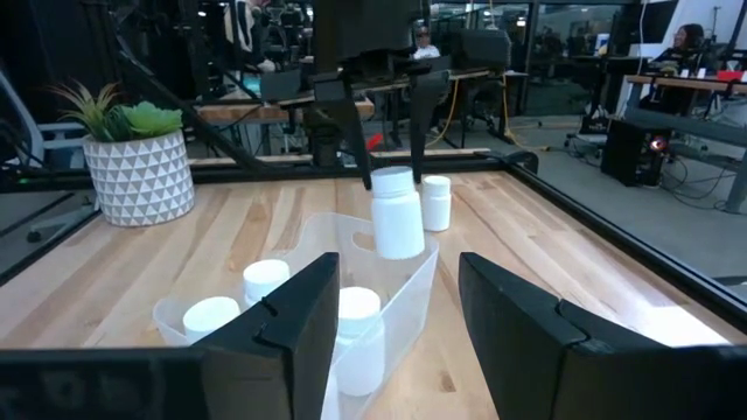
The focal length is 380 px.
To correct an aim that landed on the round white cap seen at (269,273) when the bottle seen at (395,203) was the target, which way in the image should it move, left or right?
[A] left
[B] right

B

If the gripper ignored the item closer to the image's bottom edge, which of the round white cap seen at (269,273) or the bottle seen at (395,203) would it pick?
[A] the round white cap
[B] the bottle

B

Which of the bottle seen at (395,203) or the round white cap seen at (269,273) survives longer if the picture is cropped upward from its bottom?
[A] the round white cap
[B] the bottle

B

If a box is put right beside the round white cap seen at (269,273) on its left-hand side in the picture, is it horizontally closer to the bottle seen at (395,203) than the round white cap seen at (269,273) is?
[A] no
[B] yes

A

